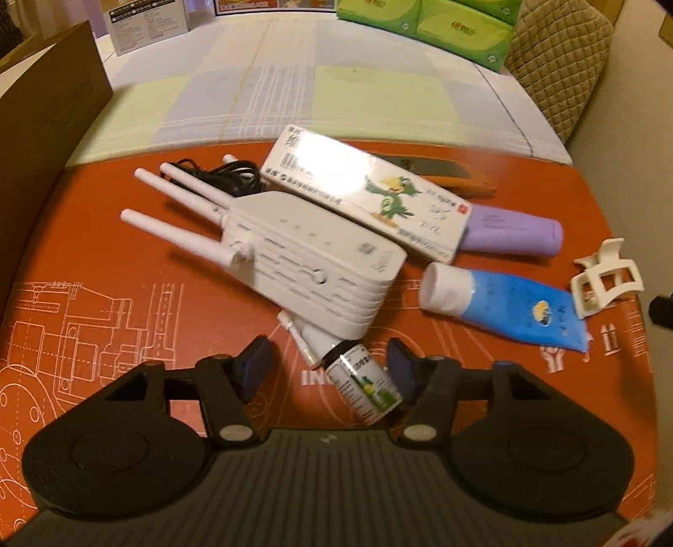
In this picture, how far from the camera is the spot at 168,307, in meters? About 0.175 meters.
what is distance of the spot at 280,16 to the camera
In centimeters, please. The spot at 280,16 sits about 39.2 centimeters away.
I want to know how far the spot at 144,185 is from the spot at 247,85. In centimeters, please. ~15.6 centimeters
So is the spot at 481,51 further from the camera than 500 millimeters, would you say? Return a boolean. False
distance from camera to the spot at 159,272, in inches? Estimated at 7.3 inches.
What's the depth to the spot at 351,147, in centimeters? Maybe 17.8 centimeters.
